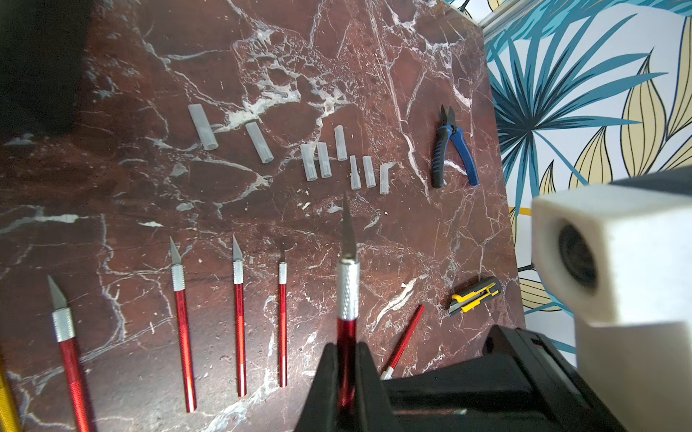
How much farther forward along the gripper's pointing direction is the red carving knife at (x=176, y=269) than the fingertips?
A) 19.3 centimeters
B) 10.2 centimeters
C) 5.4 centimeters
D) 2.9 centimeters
B)
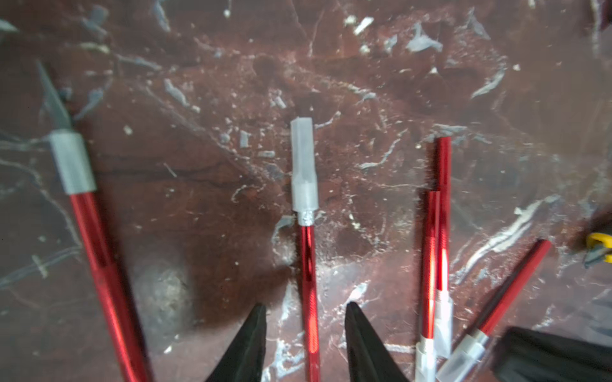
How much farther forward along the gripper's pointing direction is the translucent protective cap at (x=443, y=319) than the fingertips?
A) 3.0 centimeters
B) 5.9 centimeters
A)
